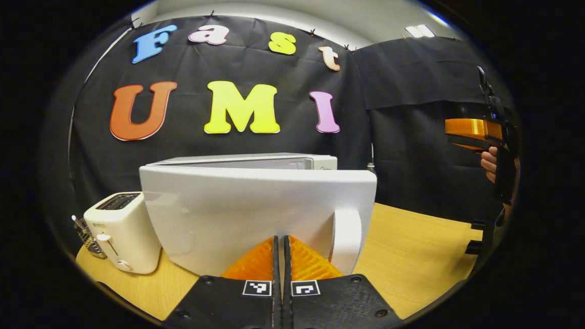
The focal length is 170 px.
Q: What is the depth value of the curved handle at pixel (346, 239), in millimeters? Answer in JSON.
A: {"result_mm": 116}
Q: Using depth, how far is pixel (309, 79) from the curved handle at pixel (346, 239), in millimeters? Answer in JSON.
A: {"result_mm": 1010}
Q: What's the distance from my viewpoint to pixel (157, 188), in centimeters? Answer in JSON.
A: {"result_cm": 15.2}
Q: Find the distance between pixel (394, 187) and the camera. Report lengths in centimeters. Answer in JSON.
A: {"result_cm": 98.3}
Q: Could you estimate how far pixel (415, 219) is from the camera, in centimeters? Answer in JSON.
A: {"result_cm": 43.8}
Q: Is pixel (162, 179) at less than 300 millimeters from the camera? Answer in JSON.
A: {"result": true}
